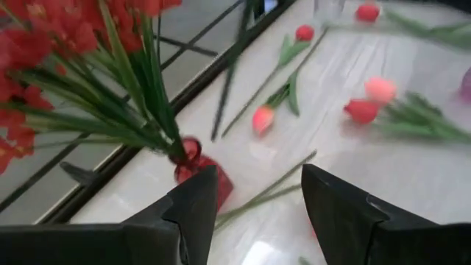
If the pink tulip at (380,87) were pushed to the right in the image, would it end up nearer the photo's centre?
no
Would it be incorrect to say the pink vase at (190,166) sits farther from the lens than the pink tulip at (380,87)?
yes
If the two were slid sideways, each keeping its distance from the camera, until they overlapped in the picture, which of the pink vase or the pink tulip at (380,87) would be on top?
the pink vase
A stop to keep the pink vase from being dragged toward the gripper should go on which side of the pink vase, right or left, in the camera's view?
right
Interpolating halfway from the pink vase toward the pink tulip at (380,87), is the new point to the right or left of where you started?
right
